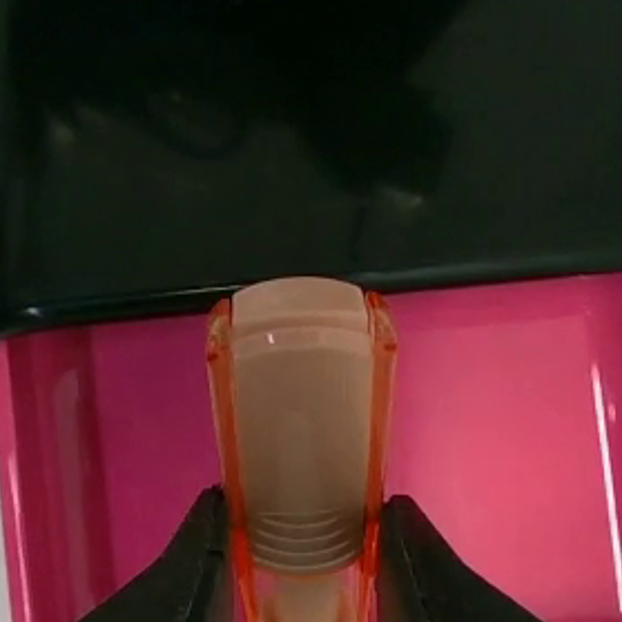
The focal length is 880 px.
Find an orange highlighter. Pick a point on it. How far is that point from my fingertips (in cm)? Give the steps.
Where the fingertips would meet: at (309, 517), depth ≈ 14.9 cm
Orange highlighter: at (304, 449), depth ≈ 12.2 cm
Ahead = object depth - fingertip depth = 12.2 - 14.9 = -2.7 cm
Right of the fingertips ≈ 0.0 cm
Down from the fingertips ≈ -1.3 cm
Total distance = √(ahead² + right² + down²) = √((-2.7)² + 0.0² + (-1.3)²) = 3.0 cm
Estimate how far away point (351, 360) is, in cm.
11.6
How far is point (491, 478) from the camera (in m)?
0.234
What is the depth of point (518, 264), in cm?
19.1
